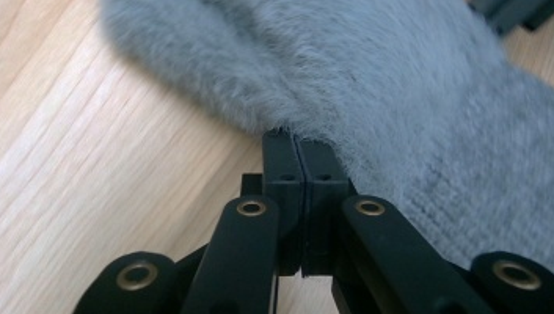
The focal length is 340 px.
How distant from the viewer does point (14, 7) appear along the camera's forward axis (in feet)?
0.366

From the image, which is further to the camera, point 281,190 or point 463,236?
point 463,236

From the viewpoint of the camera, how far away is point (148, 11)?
102 millimetres

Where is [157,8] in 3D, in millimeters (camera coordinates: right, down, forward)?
(-37, -45, 103)

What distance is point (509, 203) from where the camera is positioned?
0.121m

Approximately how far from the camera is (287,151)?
0.092 m

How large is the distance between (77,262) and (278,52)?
0.086 m

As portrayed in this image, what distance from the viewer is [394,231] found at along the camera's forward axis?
67mm

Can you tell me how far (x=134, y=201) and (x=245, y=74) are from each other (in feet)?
0.169

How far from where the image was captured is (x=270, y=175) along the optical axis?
0.266 ft

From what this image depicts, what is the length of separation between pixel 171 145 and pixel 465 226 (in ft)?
0.329

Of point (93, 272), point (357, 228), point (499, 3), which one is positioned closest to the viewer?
point (357, 228)

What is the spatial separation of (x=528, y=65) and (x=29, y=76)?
7.74 inches

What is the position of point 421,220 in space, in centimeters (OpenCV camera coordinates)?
(4.7, 2.1, 11.1)

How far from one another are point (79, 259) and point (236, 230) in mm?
58

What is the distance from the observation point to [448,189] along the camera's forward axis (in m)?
0.116

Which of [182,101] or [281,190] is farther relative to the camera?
[182,101]

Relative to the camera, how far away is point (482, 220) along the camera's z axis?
0.116 metres

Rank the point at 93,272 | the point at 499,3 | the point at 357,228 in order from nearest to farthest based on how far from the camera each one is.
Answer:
the point at 357,228
the point at 93,272
the point at 499,3

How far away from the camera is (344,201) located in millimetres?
76

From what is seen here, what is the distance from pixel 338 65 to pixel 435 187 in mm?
52

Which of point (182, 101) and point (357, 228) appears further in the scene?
point (182, 101)

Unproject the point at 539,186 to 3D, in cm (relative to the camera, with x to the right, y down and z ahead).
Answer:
(9.5, 1.1, 12.5)
